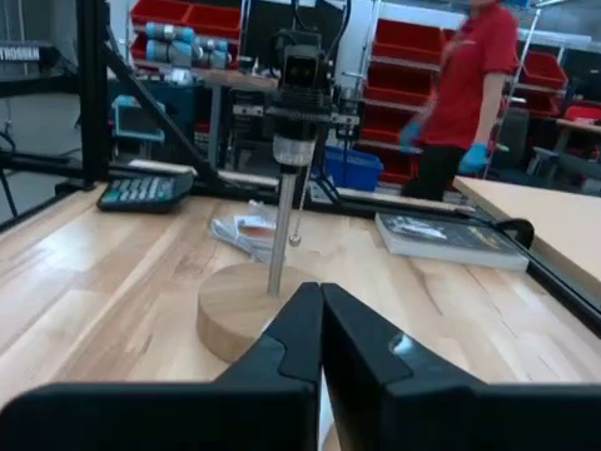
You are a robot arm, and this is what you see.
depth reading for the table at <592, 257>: 676 millimetres
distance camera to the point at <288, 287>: 405 millimetres
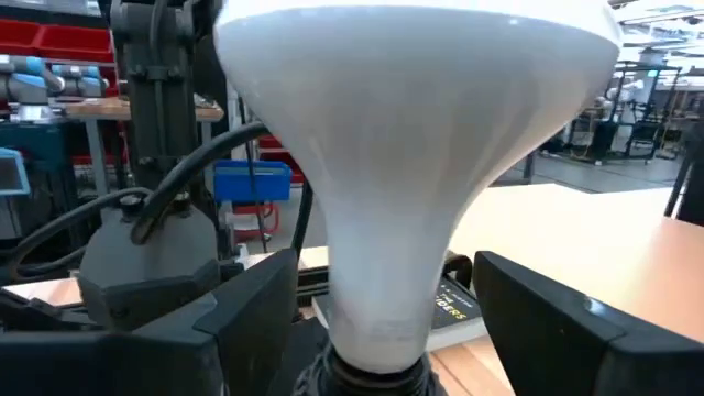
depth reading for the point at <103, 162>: 1950 millimetres
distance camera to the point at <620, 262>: 675 millimetres
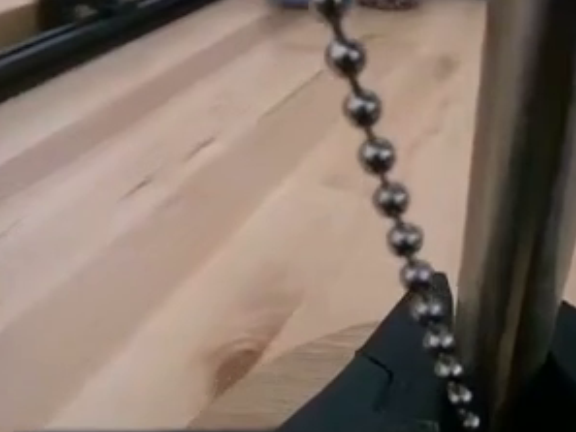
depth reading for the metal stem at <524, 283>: 62 millimetres
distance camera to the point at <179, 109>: 334 millimetres
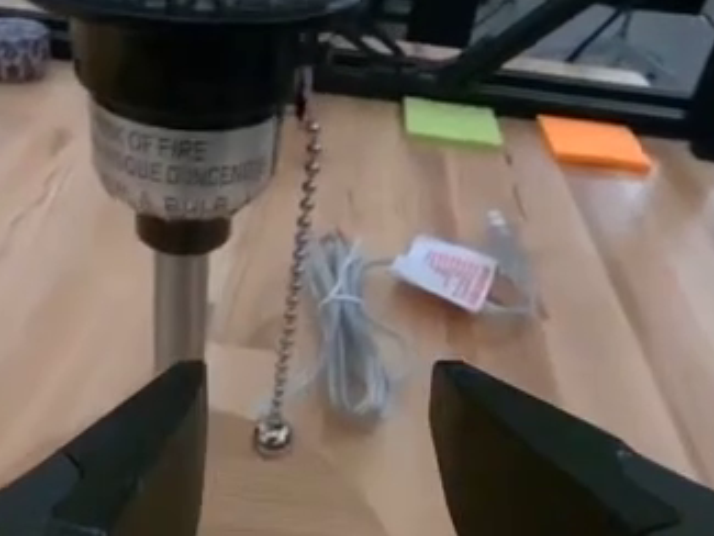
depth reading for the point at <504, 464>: 83 millimetres
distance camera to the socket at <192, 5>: 104 millimetres
